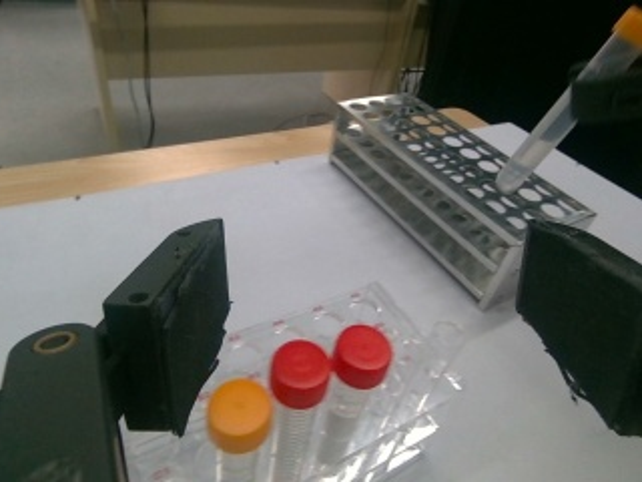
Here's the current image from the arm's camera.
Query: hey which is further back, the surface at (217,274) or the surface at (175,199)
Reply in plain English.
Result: My answer is the surface at (175,199).
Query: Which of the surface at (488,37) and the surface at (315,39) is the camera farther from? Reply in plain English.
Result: The surface at (315,39) is further.
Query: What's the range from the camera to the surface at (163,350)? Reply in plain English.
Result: Its depth is about 6.9 cm.
